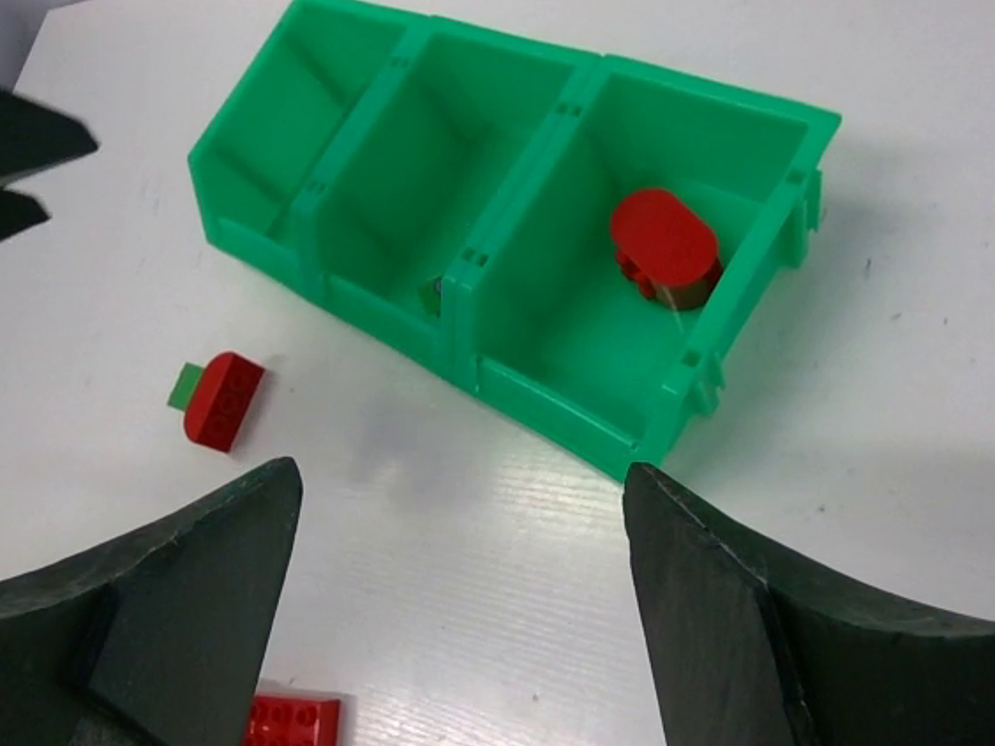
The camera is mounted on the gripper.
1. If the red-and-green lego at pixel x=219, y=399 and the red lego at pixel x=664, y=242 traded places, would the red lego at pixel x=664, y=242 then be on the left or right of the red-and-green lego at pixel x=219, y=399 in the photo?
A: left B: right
A
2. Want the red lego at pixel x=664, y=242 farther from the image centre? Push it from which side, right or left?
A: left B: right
A
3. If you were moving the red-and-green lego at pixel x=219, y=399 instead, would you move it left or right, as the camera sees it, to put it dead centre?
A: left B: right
B
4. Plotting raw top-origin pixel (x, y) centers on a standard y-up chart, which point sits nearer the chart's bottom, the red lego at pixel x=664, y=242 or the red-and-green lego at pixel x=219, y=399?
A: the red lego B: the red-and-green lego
A
